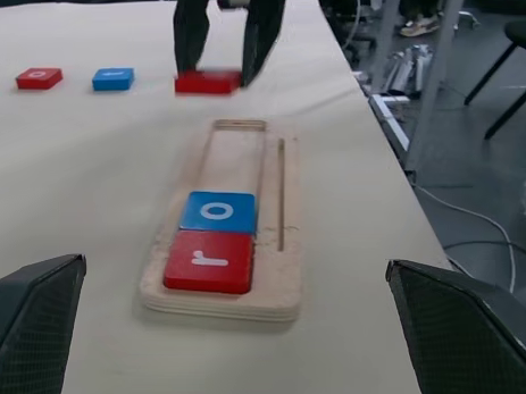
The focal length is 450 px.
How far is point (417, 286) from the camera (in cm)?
8.5
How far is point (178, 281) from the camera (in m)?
0.149
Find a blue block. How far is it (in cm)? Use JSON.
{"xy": [109, 77], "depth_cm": 32.8}
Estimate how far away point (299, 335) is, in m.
0.141
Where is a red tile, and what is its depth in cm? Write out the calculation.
Pixel: (36, 77)
Endpoints: (16, 78), (61, 78)
Size in the image = 61 - 16 = 45 px
Actual size ≈ 3.5 cm
Distance = focal length · actual size / size in the image = 450 · 3.5 / 45 = 35.0 cm
